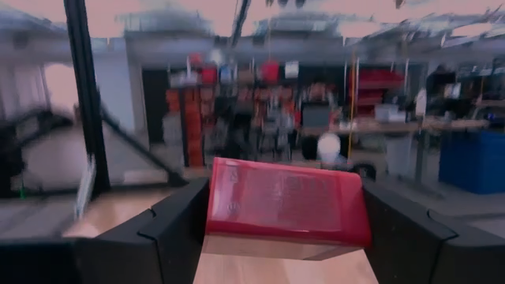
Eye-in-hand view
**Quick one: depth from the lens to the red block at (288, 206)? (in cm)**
8.7 cm.

